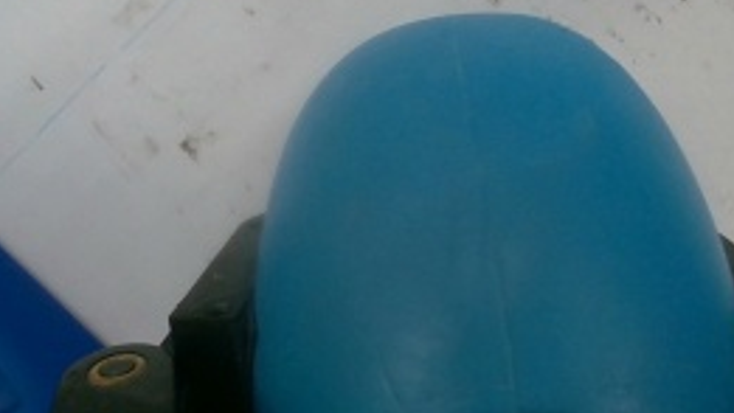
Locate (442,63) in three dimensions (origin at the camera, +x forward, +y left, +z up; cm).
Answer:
(8.9, -1.1, 2.1)

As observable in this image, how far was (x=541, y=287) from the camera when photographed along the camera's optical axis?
6.9 cm

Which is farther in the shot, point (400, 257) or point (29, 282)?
point (29, 282)

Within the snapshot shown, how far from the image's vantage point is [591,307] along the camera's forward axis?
0.221ft

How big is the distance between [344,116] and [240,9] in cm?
14.2

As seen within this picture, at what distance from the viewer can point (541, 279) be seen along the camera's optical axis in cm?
6.9

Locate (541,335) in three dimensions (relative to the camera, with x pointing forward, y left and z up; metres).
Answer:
(0.066, -0.019, -0.014)

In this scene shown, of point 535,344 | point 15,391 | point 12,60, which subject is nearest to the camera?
point 535,344

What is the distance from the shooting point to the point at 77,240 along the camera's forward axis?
0.765 ft

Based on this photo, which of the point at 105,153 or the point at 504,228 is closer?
the point at 504,228

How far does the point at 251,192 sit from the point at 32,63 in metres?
0.09

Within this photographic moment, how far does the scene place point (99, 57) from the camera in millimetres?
221

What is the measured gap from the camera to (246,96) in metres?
0.22

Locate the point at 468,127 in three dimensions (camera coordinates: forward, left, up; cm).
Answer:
(8.1, -1.4, 1.0)

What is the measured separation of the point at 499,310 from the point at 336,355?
1.9cm

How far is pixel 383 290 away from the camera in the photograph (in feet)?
0.23

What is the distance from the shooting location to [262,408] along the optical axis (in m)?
0.08

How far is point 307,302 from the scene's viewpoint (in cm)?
7.6

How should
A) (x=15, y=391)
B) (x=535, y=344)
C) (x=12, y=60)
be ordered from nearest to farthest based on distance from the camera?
(x=535, y=344) → (x=15, y=391) → (x=12, y=60)

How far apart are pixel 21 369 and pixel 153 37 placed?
4.61 inches

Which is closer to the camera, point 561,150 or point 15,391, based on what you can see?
point 561,150

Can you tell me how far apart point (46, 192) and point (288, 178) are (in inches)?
6.95
